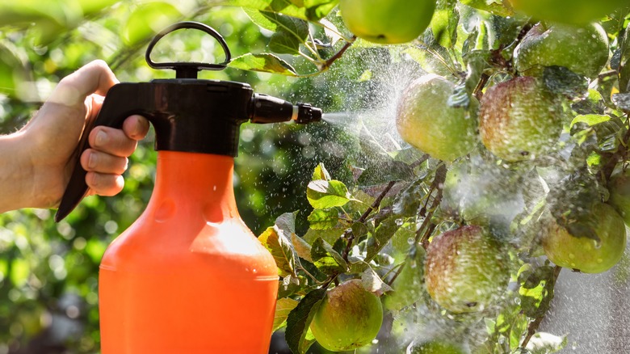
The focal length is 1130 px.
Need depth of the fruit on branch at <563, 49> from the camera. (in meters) 0.759
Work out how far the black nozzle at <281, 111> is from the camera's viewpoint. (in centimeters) 89.2
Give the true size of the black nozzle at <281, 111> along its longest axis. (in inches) 2.2
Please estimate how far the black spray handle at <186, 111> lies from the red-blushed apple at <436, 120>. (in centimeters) 18.6
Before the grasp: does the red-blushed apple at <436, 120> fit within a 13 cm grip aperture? Yes.
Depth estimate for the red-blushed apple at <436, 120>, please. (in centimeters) 80.4
